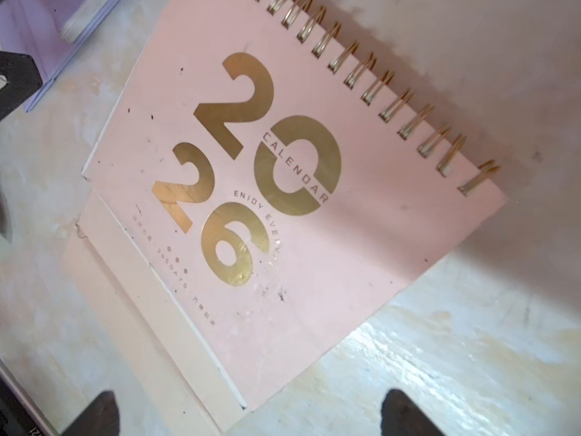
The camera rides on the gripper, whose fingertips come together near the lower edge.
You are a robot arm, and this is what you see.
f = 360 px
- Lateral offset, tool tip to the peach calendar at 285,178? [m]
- 0.017 metres right
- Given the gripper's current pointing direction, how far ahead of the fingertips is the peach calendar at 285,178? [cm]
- 8.6 centimetres
